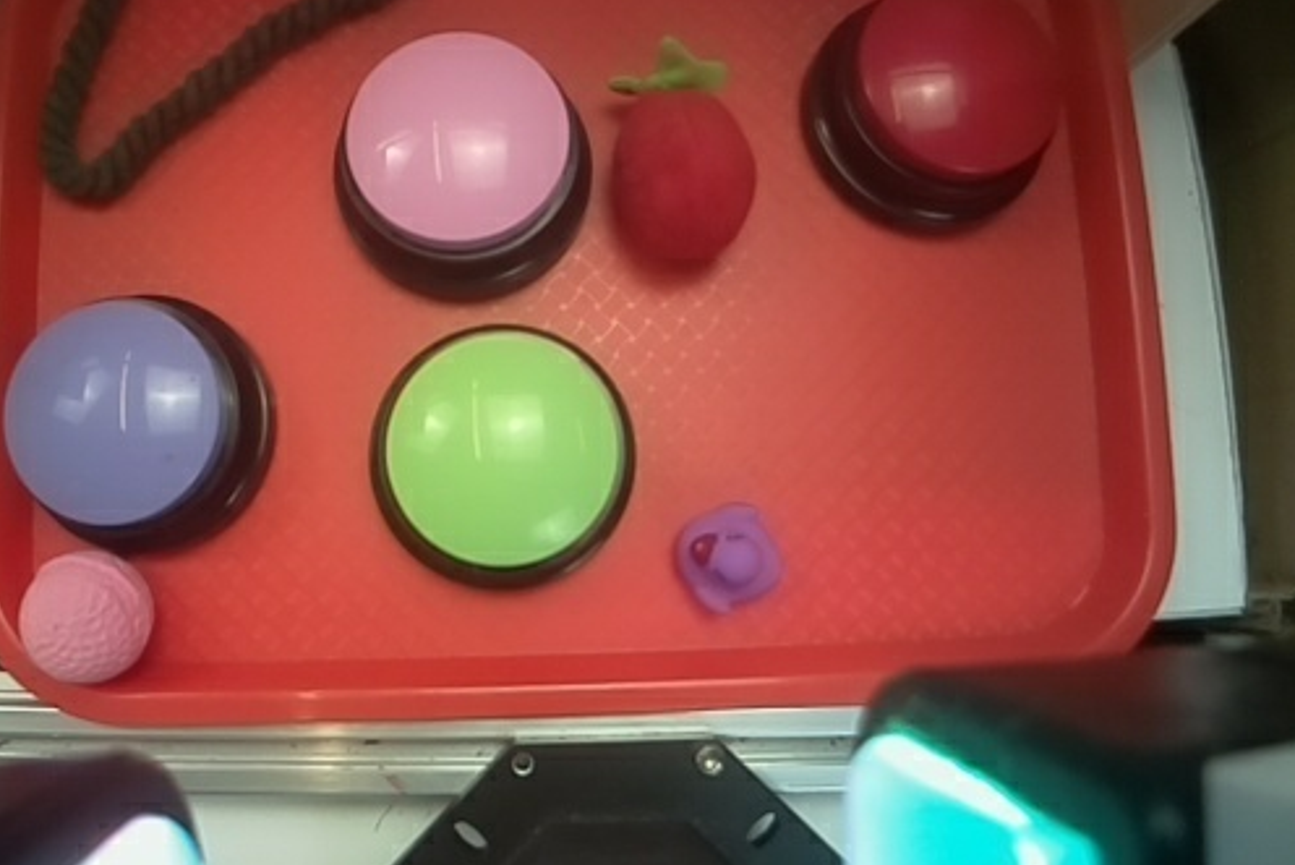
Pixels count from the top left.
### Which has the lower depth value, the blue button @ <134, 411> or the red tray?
The blue button.

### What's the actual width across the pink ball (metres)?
0.039 m.

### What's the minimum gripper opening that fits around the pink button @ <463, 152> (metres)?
0.074 m.

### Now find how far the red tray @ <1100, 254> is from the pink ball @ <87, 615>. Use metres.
0.362 m.

